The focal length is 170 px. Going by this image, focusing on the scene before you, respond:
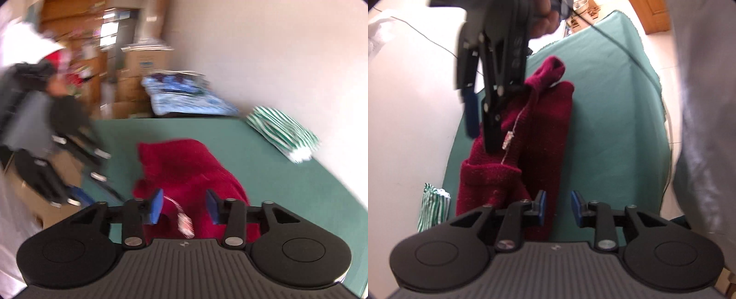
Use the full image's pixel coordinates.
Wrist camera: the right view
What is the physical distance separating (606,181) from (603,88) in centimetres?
14.7

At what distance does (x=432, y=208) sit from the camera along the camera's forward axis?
47.4 centimetres

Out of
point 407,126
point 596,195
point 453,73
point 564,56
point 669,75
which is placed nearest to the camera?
point 596,195

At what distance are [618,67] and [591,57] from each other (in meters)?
0.07

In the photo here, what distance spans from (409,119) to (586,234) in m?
0.83

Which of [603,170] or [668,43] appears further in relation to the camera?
[668,43]

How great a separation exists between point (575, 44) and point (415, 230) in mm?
935

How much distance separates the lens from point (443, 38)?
66.3 centimetres

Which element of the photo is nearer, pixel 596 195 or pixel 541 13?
pixel 541 13

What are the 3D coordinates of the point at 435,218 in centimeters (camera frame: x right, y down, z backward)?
(-41.7, 23.4, -47.2)

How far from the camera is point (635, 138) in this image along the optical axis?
0.647 feet

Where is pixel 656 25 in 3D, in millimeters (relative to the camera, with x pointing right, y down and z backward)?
(924, -1123, -957)

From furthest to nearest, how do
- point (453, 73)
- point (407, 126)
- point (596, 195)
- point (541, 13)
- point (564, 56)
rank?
point (453, 73)
point (407, 126)
point (564, 56)
point (596, 195)
point (541, 13)

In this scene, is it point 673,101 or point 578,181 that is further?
point 673,101

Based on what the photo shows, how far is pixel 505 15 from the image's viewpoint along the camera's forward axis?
10.8 centimetres

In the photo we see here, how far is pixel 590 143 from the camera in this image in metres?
0.23

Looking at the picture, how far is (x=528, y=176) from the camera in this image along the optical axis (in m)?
0.23

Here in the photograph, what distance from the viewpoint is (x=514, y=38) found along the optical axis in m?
0.12

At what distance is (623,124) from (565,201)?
132 millimetres

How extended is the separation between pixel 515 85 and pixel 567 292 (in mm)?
154

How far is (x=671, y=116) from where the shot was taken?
850 millimetres

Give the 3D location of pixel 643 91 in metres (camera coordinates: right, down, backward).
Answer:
(0.138, -0.091, -0.217)

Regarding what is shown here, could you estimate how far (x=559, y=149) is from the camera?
0.24 meters
